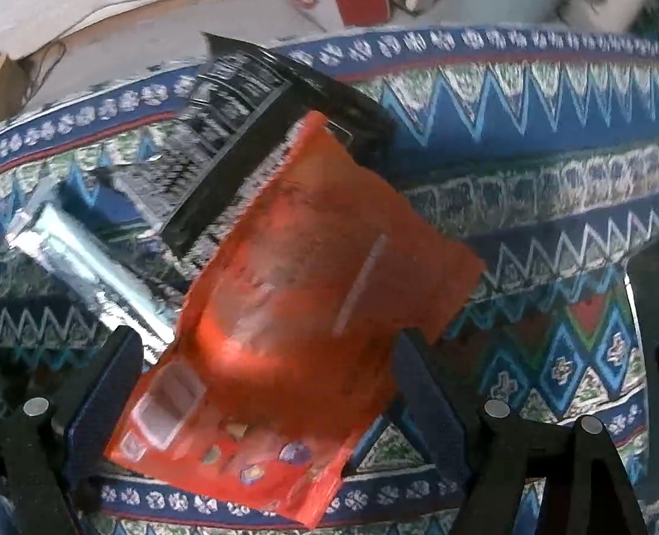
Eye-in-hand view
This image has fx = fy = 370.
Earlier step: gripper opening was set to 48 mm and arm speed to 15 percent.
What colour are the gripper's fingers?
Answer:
The gripper's fingers are black or very dark.
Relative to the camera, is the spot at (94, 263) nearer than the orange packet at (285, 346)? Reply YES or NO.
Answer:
NO
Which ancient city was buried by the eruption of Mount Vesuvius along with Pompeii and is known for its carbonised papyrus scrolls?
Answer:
Herculaneum
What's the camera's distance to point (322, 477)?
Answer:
Estimated at 130 mm.
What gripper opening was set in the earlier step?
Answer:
48 mm
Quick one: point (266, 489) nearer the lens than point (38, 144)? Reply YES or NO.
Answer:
YES
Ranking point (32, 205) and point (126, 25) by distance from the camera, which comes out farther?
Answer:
Point (126, 25), it's more distant.
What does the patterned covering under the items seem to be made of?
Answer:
Woven or printed fabric
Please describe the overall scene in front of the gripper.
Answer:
A large orange packet lies between the two gripper fingers, partly over a black packet with pale printing. A shiny silvery packet is to the left, and everything rests on a blue patterned cloth with zigzags and diamonds.
